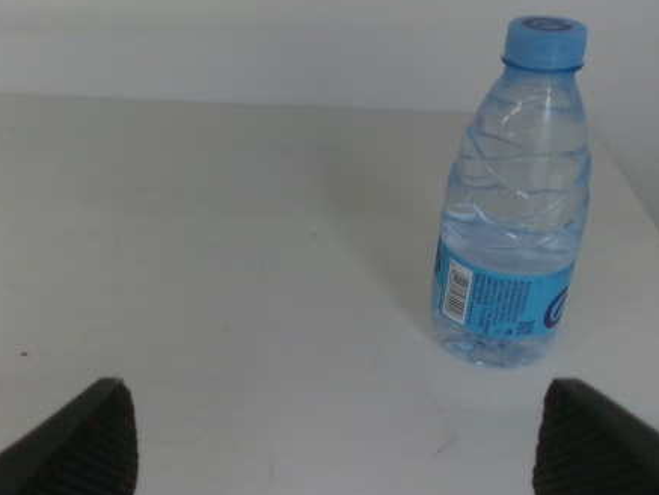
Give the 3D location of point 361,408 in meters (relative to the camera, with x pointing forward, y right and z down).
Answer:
(0.322, 0.015, 0.075)

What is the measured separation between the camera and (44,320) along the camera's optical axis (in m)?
0.367

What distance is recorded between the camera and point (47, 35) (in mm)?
603

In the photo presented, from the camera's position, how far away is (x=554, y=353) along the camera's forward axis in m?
0.360

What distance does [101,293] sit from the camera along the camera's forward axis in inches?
15.31

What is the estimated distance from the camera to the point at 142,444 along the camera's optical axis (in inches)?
11.79

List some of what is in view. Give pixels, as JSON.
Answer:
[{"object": "water bottle", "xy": [508, 196]}]

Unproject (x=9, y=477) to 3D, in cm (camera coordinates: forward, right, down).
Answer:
(8.1, -3.8, 2.8)

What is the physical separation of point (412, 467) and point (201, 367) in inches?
4.54

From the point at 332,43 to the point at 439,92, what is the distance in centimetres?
10.7

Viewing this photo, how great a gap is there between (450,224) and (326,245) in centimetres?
13.0

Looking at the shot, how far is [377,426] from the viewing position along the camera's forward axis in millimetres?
313

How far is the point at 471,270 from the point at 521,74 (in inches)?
3.54

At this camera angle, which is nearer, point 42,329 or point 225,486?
point 225,486

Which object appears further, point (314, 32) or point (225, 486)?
point (314, 32)

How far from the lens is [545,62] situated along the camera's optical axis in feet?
0.896

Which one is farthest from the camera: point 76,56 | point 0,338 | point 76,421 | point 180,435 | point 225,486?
point 76,56

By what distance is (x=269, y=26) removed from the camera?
59.2 cm
